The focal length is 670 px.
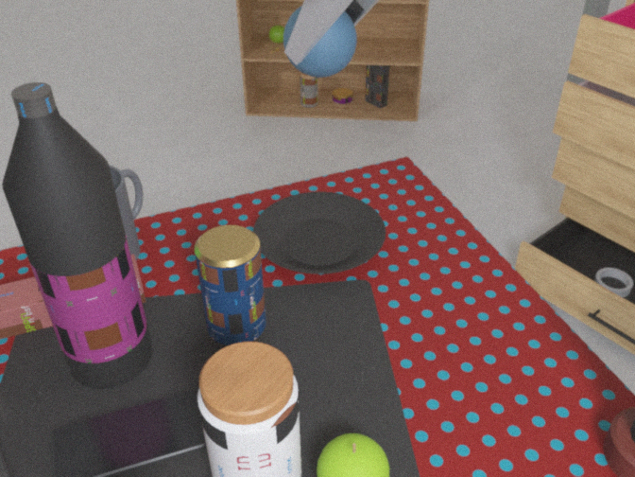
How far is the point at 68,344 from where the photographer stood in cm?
65.1

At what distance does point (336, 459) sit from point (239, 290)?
0.20 m

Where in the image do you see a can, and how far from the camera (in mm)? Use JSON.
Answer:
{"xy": [231, 284], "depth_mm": 668}

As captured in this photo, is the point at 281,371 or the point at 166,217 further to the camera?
the point at 166,217

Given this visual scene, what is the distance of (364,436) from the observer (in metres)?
0.58

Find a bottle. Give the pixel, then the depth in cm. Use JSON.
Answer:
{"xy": [76, 243], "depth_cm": 57.1}

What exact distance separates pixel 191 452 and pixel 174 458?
1.6 cm

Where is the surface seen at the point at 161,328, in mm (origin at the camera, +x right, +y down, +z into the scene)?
(-175, 101, 751)

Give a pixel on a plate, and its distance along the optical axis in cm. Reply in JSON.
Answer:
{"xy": [319, 233], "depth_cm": 87.7}

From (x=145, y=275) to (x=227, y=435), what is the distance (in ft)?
1.23

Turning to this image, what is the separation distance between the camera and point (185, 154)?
240.9 cm

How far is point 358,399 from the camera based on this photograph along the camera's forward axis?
2.208ft

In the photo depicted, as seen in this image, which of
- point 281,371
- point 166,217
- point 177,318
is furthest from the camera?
point 166,217

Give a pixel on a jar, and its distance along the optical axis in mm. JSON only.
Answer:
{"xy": [250, 412], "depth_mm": 478}

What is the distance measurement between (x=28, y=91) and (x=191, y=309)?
328 millimetres

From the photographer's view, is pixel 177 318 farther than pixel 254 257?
Yes

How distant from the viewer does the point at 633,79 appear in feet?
4.53

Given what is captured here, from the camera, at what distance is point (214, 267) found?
0.66 metres

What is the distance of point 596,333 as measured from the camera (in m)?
1.72

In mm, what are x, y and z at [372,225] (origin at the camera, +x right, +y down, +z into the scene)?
(72, -17, 868)

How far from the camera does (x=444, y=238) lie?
873 mm
